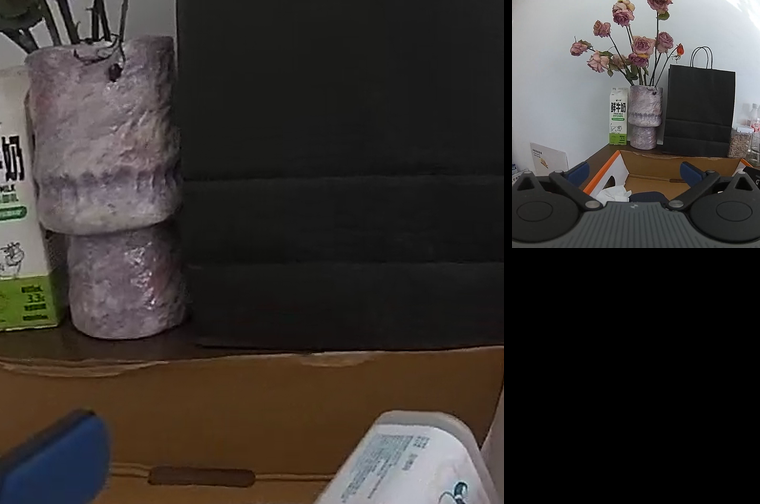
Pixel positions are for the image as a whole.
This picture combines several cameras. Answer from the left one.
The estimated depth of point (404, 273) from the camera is 50.2 cm.
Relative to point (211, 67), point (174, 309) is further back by 9.2 cm.
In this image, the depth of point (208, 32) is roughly 50.6 cm.
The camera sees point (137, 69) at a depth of 53.4 cm.
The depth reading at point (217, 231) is 53.6 cm.
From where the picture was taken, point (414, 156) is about 48.1 cm away.
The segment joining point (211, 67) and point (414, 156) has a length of 16.2 cm.
